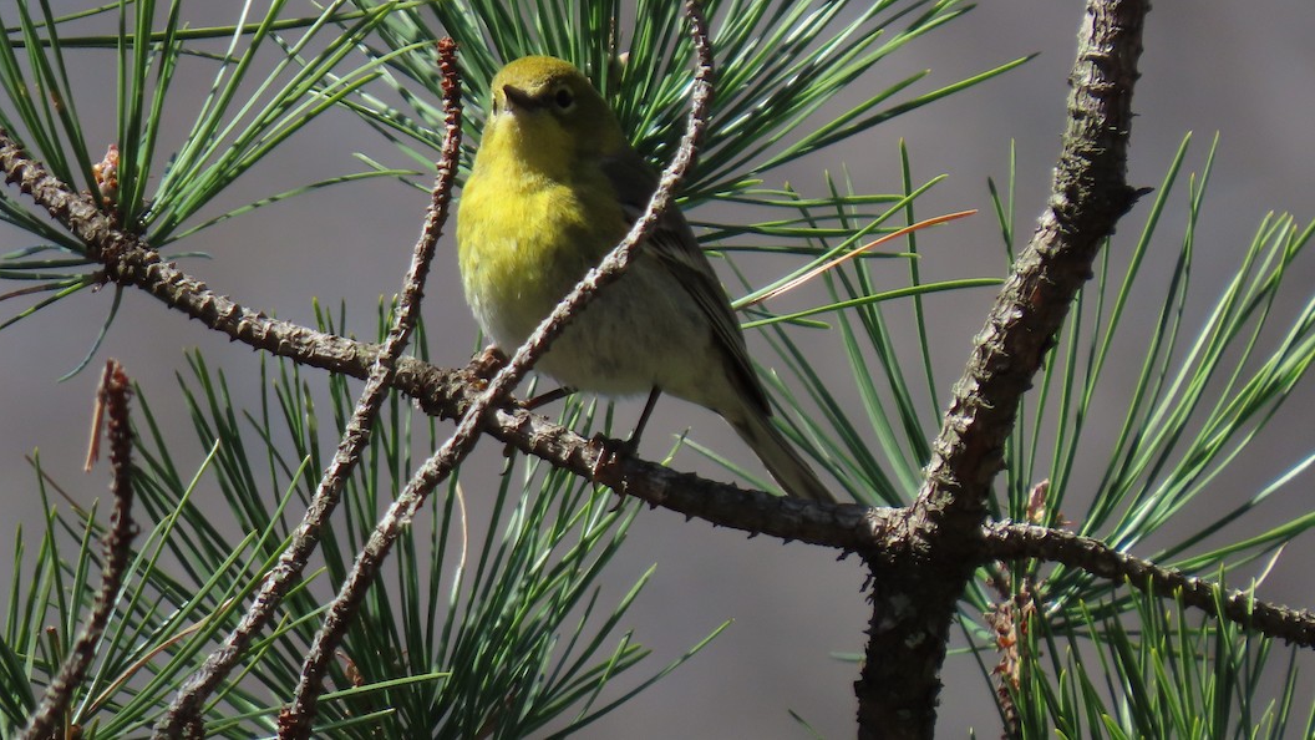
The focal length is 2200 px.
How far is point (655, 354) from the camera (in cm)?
47.3
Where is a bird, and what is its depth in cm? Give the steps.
Position in the image: (570, 229)
Edge pixels: (491, 85), (820, 501)
Size in the image = sqrt((820 - 491)^2 + (501 - 85)^2) = 530 px
Physical size: about 11.3 cm
Depth = focal length * physical size / size in the image = 2200 * 11.3 / 530 = 46.9 cm
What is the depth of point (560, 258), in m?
0.462
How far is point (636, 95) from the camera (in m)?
0.391
